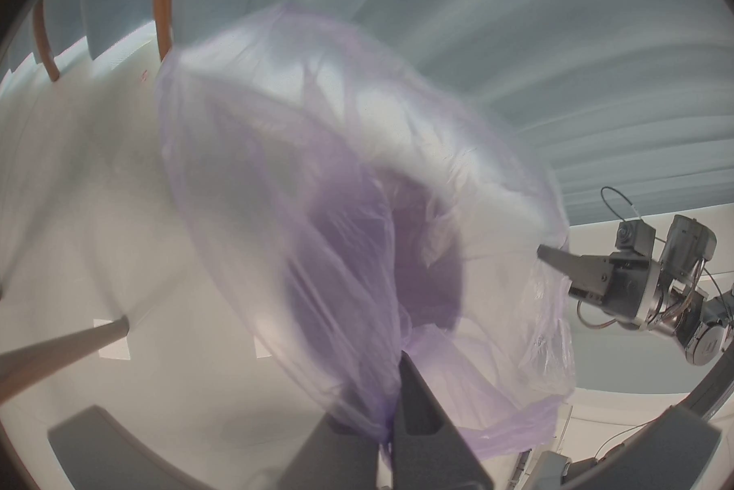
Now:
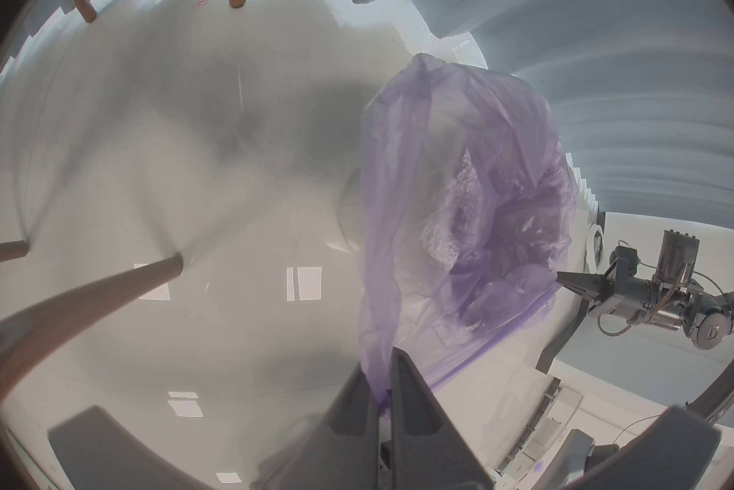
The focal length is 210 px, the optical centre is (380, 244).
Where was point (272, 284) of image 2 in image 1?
[211, 344]
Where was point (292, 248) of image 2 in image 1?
[226, 309]
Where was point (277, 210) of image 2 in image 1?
[210, 275]
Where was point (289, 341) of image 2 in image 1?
[234, 397]
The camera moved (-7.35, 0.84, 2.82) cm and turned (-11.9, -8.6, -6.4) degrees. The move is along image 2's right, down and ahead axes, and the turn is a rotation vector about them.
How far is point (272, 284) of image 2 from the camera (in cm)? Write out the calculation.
Same point in image 1: (211, 344)
Lens distortion: too large to triangulate
Depth ~ 28.5 cm
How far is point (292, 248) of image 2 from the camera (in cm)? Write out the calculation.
Same point in image 1: (226, 309)
Lens distortion: too large to triangulate
Depth ~ 29.4 cm
